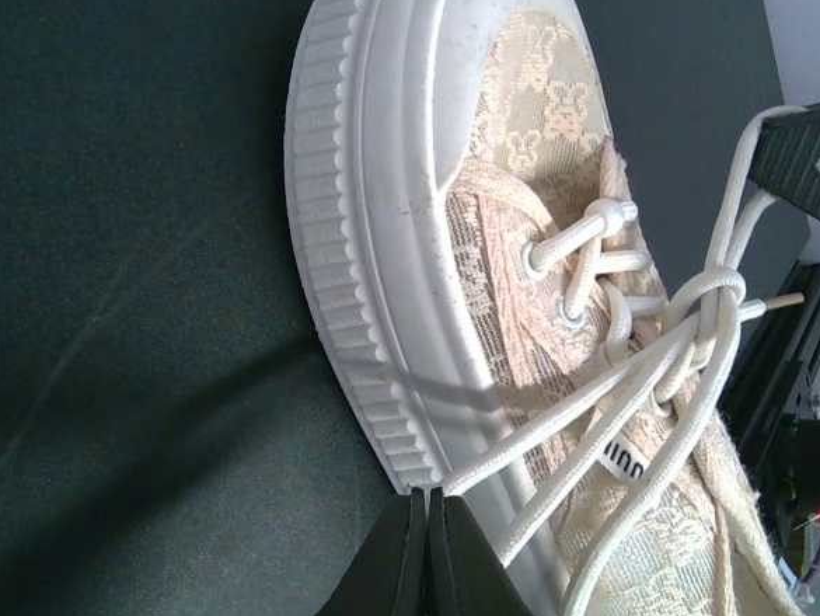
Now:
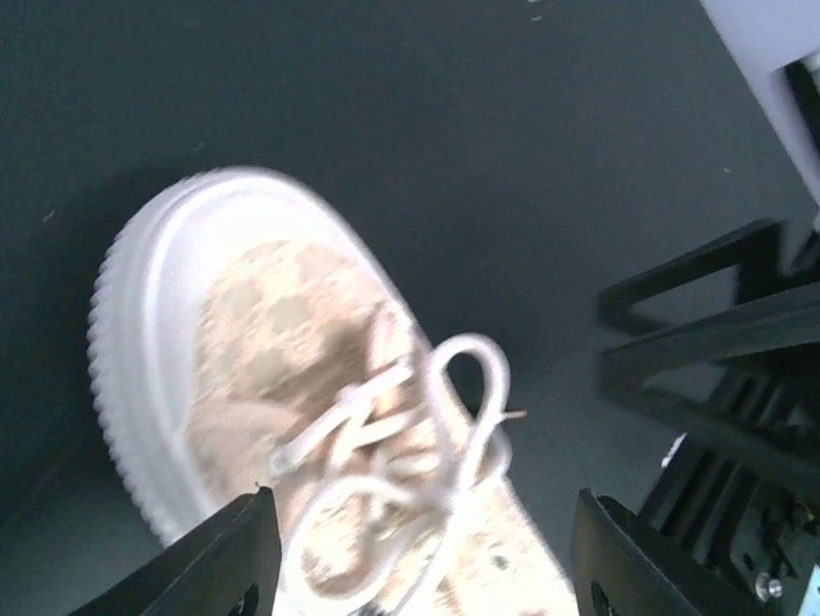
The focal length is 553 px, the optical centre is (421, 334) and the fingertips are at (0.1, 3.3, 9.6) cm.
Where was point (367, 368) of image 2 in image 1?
[606, 193]
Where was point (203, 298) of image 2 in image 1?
[493, 38]
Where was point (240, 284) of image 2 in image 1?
[517, 43]
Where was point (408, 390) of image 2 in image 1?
[628, 234]
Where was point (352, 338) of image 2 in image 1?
[566, 168]
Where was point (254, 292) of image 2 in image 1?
[519, 63]
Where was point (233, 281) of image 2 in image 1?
[514, 36]
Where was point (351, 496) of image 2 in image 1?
[589, 320]
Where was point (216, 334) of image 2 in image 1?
[493, 87]
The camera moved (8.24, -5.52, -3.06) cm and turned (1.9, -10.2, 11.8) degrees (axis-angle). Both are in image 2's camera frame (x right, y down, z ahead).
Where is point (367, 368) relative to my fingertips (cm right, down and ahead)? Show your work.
Same point in image 1: (606, 193)
Lens distortion: small
Without the rotation = (606, 193) rotated by (-1.9, 10.2, -11.8) degrees = (686, 155)
Shift in x = 686 - 367 = 319 px
Pixels from centre = 686 - 421 = 265 px
Depth = (focal length * move right - pixels from centre * move ahead) / shift = (553 * 8.24 - 265 * (-3.06)) / 319 = (4556.72 - (-810.9)) / 319 = 5367.62 / 319 = 16.8 cm
Right of the camera = (x - centre x) * depth / focal length = (367 - 421) * 16.8 / 553 = -1.6 cm
Down from the camera = (y - centre y) * depth / focal length = (368 - 334) * 16.8 / 553 = 1.0 cm
Offset = (right, down, depth) - fingertips = (-1.6, 1.0, 16.8) - (0.1, 3.3, 9.6) = (-1.7, -2.3, 7.2) cm
Would the fingertips close on that exact spot? no
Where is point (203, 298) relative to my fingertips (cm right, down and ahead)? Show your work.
Same point in image 1: (493, 38)
Lens distortion: small
Without the rotation = (493, 38) rotated by (-1.9, 10.2, -11.8) degrees = (531, 34)
Shift in x = 531 - 203 = 328 px
Pixels from centre = 531 - 421 = 110 px
Depth = (focal length * move right - pixels from centre * move ahead) / shift = (553 * 8.24 - 110 * (-3.06)) / 328 = (4556.72 - (-336.6)) / 328 = 4893.32 / 328 = 14.9 cm
Right of the camera = (x - centre x) * depth / focal length = (203 - 421) * 14.9 / 553 = -5.9 cm
Down from the camera = (y - centre y) * depth / focal length = (298 - 334) * 14.9 / 553 = -1.0 cm
Offset = (right, down, depth) - fingertips = (-5.9, -1.0, 14.9) - (0.1, 3.3, 9.6) = (-6.0, -4.3, 5.3) cm
Would the fingertips close on that exact spot? no
